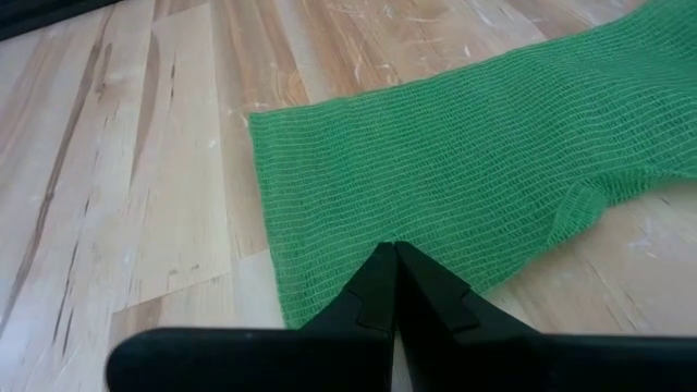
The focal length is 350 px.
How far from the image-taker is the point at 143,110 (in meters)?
0.17

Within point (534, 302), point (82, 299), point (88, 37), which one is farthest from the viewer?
point (88, 37)

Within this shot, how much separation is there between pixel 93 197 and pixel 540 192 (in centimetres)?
17.1

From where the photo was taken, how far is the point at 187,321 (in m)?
0.11

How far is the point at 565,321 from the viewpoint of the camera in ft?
0.30

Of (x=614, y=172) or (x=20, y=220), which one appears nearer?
(x=614, y=172)

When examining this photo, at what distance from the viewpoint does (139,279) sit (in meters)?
0.12

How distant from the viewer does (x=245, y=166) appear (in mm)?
139

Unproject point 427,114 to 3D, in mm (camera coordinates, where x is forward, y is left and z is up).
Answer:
(138, -29, 33)

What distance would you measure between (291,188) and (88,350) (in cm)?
8.1

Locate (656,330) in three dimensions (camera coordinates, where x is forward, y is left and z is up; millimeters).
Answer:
(85, -74, -32)

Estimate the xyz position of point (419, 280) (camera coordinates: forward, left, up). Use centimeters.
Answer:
(7.8, -1.5, -1.8)

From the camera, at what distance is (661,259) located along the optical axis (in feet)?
0.31

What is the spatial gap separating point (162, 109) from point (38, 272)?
0.281 feet

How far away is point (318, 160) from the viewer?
13.2cm

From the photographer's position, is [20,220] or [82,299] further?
[20,220]

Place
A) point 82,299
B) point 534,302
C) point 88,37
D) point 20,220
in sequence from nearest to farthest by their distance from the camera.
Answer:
1. point 534,302
2. point 82,299
3. point 20,220
4. point 88,37

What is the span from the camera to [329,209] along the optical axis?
0.12 m

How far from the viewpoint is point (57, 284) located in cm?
12.4

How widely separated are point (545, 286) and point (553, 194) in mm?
30

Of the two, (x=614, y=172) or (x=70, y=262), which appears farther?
(x=70, y=262)

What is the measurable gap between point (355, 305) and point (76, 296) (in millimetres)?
110

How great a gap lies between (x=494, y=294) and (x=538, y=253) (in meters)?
0.02
